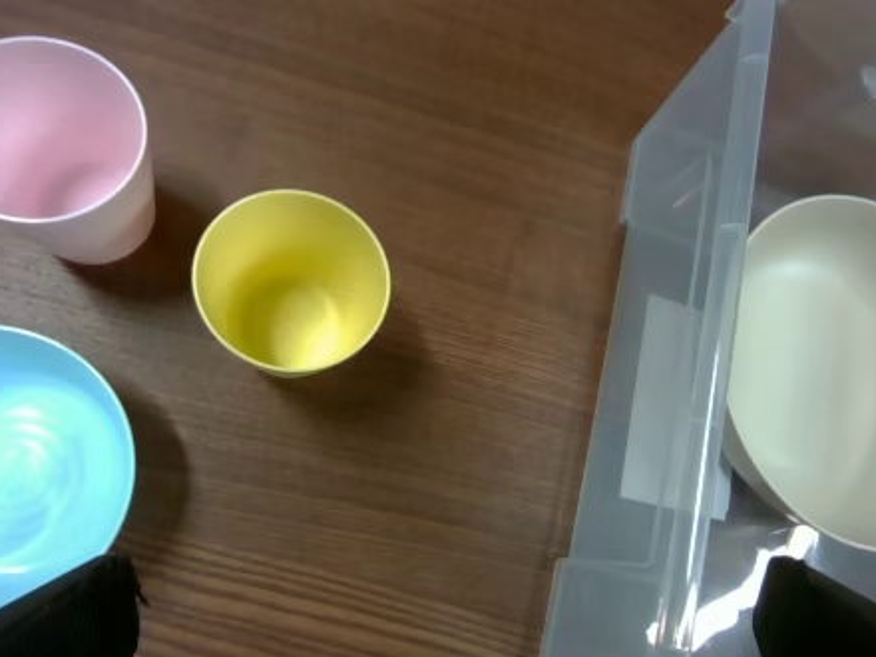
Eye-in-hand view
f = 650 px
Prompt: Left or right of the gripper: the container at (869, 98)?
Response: Right, no doubt.

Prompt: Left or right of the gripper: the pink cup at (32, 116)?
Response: Left, no doubt.

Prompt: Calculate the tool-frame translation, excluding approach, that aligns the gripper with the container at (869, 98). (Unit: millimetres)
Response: The alignment correction needed for the container at (869, 98) in the gripper frame is 199 millimetres right and 50 millimetres up.

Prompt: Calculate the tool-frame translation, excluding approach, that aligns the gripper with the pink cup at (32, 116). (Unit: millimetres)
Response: In gripper coordinates, pointing the fingers straight at the pink cup at (32, 116) calls for a shift of 182 millimetres left and 45 millimetres up.

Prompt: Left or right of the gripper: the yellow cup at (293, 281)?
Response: Left, no doubt.

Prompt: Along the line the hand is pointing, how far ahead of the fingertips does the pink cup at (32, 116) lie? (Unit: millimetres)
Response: 226 millimetres more.

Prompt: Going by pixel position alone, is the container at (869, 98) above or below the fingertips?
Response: The container at (869, 98) appears above the fingertips in the picture.

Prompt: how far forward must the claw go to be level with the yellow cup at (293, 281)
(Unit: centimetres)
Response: About 24.5 centimetres.

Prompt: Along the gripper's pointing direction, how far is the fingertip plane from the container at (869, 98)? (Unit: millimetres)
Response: Approximately 259 millimetres.

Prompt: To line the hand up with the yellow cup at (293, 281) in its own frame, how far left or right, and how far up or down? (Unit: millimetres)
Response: It's 81 millimetres left and 38 millimetres down in the gripper's frame.

